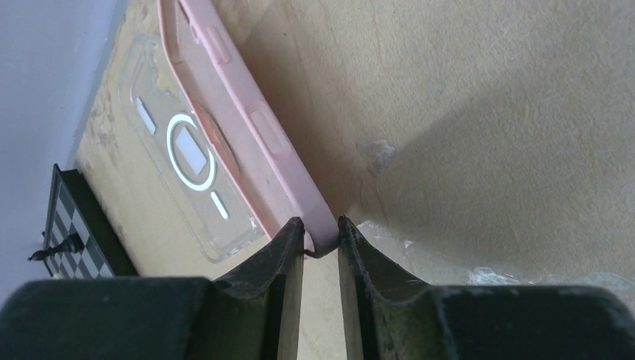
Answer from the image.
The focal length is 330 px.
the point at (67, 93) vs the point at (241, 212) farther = the point at (67, 93)
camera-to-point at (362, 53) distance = 0.133 metres
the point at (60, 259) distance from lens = 0.476 metres
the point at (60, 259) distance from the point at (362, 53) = 0.556 metres
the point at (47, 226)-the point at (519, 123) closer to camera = the point at (519, 123)
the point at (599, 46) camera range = 0.091 metres
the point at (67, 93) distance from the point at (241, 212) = 0.242 metres
